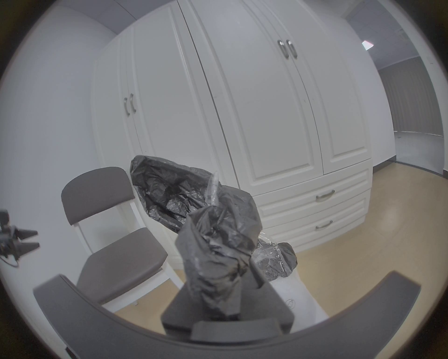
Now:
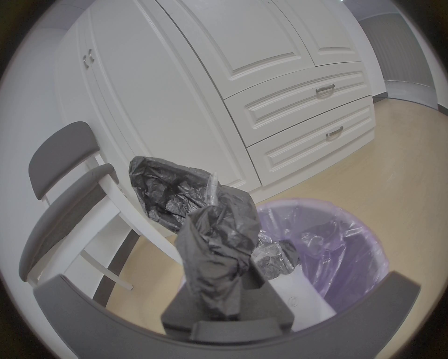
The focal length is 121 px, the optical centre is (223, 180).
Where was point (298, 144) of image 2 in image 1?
[290, 233]
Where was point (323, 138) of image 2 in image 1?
[312, 229]
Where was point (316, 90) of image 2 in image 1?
[317, 197]
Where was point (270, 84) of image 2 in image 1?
[281, 192]
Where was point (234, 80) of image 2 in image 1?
[254, 186]
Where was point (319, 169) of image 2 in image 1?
[304, 248]
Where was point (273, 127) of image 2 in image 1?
[274, 222]
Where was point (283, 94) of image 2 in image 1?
[288, 200]
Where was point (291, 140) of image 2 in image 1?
[286, 230]
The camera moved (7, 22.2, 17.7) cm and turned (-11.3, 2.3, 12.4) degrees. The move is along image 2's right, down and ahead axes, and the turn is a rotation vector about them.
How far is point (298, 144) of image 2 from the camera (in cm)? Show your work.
Match in image 1: (290, 233)
Lens distortion: too large to triangulate
Depth by eye ≈ 41.8 cm
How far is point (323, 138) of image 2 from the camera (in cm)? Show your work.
Match in image 1: (312, 229)
Lens distortion: too large to triangulate
Depth by eye ≈ 40.1 cm
